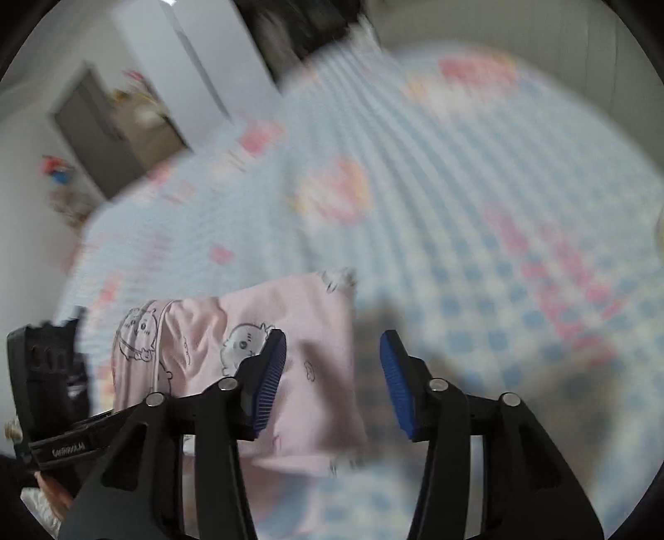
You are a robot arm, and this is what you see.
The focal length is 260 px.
the spot at (x=156, y=147) z-depth ... 163 cm
camera-to-spot at (x=462, y=366) distance ... 15 cm
proximity winner the spot at (x=429, y=111) vs the spot at (x=469, y=343) ... the spot at (x=469, y=343)
distance camera to the spot at (x=187, y=79) ... 123 cm
deeper object, the spot at (x=170, y=135) vs the spot at (x=486, y=101) ... the spot at (x=170, y=135)
d(the spot at (x=429, y=111), the spot at (x=486, y=101)) ... 10 cm
